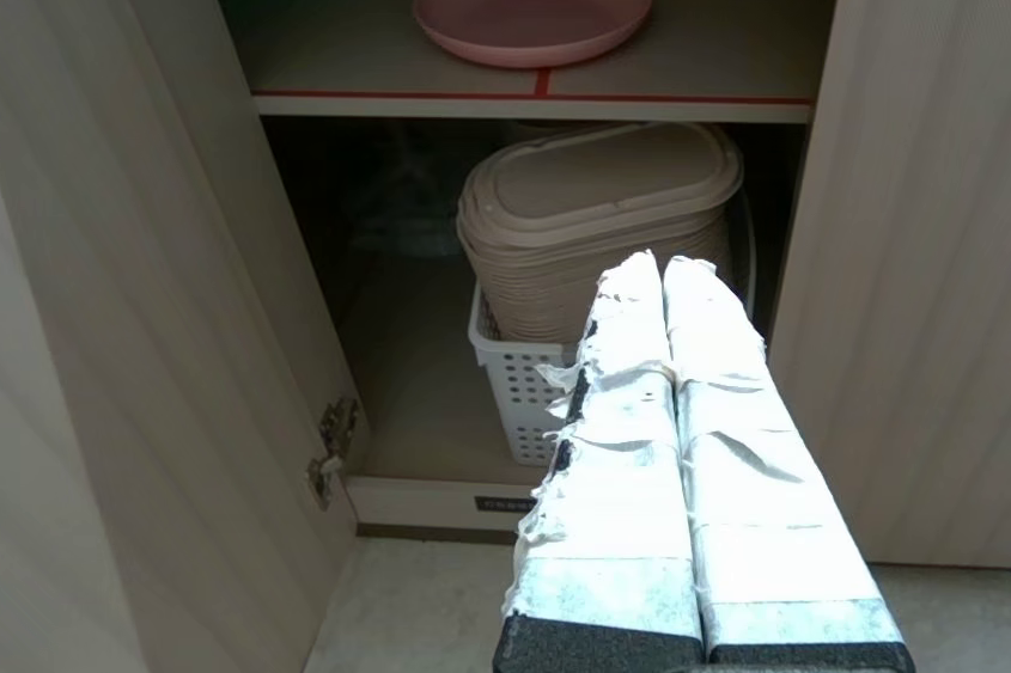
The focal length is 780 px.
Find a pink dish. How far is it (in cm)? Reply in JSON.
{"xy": [533, 8], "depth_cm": 66.3}
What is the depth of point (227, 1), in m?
0.679
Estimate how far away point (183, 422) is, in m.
0.498
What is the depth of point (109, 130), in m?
0.416
